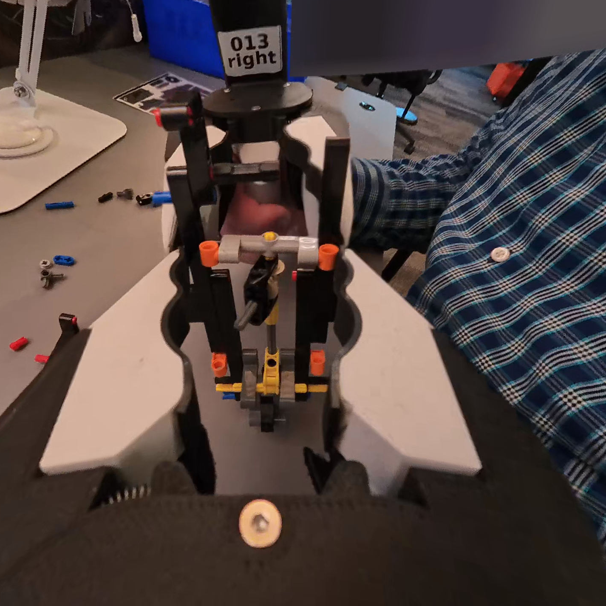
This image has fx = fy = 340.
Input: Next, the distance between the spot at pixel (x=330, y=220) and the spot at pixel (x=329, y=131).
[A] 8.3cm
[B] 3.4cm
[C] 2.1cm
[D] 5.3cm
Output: A
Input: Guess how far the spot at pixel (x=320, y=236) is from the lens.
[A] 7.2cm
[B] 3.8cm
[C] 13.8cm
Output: C
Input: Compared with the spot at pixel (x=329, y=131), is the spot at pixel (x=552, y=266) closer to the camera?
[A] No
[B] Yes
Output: A
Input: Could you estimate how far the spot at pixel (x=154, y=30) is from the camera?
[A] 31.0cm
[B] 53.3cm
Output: B
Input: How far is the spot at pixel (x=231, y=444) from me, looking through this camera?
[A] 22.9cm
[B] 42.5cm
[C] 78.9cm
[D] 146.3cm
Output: A
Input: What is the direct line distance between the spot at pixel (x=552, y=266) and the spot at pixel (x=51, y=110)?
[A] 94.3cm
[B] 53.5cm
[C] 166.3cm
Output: B
